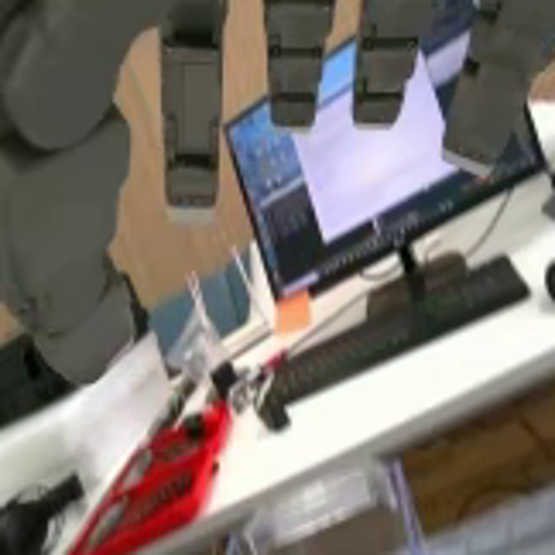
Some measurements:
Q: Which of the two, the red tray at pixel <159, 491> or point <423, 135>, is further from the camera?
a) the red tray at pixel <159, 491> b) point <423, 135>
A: b)
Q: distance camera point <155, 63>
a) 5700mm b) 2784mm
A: b)
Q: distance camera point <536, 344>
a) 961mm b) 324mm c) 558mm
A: c)
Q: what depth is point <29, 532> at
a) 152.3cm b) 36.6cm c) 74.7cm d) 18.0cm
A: c)
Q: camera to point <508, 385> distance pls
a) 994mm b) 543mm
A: b)
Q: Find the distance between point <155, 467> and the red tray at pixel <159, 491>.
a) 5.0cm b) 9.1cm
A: b)
